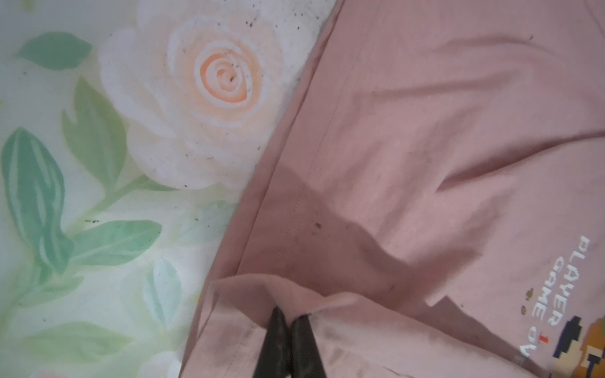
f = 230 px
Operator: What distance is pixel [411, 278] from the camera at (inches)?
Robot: Approx. 6.2 inches.
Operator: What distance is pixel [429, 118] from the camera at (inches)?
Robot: Approx. 5.9 inches.
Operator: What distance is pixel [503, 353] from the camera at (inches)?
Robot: Approx. 8.0 inches.
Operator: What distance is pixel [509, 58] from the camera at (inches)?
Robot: Approx. 6.4 inches.
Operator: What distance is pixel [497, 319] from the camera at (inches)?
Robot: Approx. 7.6 inches.
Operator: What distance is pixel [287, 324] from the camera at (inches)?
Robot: Approx. 3.2 inches.
